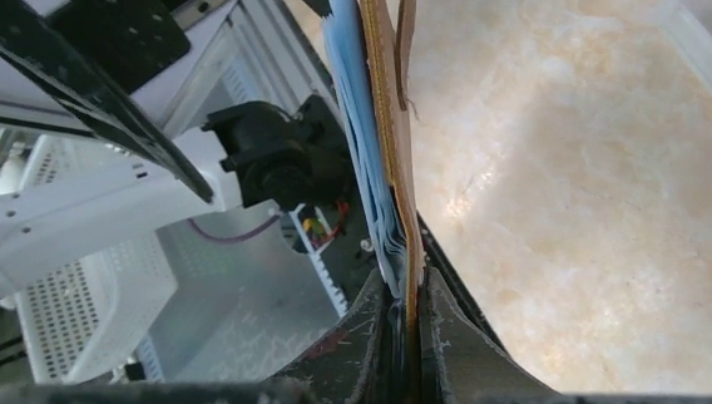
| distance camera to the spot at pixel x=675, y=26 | 34.2 cm |
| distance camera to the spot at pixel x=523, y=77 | 45.9 cm |
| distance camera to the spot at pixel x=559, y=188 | 43.0 cm |
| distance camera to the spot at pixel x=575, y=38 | 42.8 cm |
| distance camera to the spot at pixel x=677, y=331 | 36.3 cm |
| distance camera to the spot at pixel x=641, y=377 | 37.8 cm |
